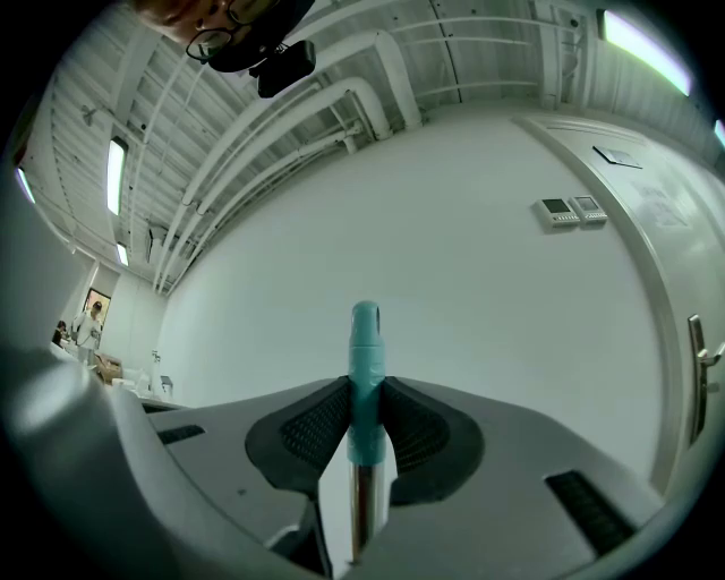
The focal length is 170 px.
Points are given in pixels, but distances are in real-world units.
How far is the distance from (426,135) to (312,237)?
0.74m

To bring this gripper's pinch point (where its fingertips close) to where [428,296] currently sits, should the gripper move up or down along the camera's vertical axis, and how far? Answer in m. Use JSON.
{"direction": "up", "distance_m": 0.039}

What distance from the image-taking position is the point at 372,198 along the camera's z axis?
55.6 centimetres

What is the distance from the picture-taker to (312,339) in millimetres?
411

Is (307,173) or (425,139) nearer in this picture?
(425,139)

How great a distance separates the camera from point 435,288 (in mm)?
336

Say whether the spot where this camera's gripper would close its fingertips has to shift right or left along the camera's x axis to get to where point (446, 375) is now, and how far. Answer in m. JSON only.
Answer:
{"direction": "right", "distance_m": 0.151}

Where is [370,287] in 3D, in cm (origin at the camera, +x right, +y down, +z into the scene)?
(1.7, -0.6, 40.4)

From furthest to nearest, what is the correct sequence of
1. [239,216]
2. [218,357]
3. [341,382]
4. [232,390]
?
[239,216] → [218,357] → [232,390] → [341,382]

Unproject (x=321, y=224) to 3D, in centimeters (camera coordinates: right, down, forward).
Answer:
(-16.2, -24.6, 61.7)

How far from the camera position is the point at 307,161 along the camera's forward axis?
1050 millimetres

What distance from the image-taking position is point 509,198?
338 mm

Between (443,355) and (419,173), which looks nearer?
(443,355)

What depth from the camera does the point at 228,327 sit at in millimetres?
637

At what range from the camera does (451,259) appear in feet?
1.14

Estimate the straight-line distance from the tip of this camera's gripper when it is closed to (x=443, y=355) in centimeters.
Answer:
23.7

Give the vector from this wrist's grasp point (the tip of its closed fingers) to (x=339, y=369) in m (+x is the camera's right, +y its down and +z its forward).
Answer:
(-0.046, 0.120, 0.240)

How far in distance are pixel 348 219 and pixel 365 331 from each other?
52.5 centimetres

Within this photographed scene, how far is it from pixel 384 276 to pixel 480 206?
1.034ft

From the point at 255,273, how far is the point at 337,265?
471 millimetres

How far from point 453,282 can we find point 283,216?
870mm

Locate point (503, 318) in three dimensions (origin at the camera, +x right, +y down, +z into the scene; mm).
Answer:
(253, 53, 257)

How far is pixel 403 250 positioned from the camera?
1.339ft

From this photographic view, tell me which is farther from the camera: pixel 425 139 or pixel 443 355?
pixel 425 139

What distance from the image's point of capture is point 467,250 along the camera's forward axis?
1.113ft

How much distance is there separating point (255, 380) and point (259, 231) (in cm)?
83.3

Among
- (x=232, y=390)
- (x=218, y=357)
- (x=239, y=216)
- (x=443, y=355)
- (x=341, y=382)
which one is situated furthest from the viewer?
(x=239, y=216)
